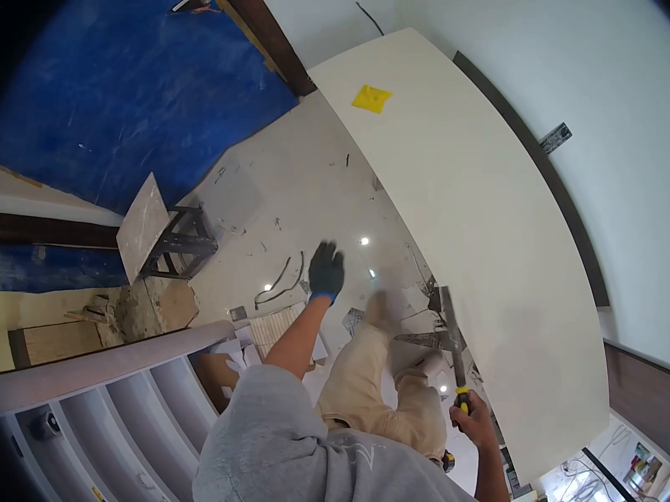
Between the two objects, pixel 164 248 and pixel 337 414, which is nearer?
pixel 337 414

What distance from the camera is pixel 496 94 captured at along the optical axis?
663 mm

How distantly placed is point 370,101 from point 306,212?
653 millimetres

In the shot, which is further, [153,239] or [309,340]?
[153,239]

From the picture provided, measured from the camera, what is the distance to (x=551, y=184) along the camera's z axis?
59.8cm

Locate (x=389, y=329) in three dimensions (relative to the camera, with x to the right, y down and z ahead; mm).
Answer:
(233, 343, 1069)

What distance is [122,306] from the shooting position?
1.689 m

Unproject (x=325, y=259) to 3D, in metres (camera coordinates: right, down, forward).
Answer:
(-0.024, 0.022, 0.633)

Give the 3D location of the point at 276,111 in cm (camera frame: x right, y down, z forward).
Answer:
(-35.1, -80.6, 130.6)

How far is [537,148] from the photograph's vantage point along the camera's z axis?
2.035 ft

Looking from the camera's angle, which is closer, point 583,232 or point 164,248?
point 583,232

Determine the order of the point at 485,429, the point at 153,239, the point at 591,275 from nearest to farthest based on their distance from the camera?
the point at 485,429, the point at 591,275, the point at 153,239

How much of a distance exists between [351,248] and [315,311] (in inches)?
28.76

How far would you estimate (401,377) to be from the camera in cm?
99.1

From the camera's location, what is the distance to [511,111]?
65.4 cm

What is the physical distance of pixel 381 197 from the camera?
3.964 ft

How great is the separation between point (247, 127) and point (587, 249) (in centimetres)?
170.1

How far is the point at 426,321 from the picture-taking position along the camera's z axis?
111.6 cm

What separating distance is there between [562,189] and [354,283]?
1000 millimetres

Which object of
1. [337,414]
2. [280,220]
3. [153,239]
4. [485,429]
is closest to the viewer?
[485,429]

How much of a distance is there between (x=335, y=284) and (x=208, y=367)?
38.20 inches

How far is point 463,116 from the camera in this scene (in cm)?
65.0

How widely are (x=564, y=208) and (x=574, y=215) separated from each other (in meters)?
0.080
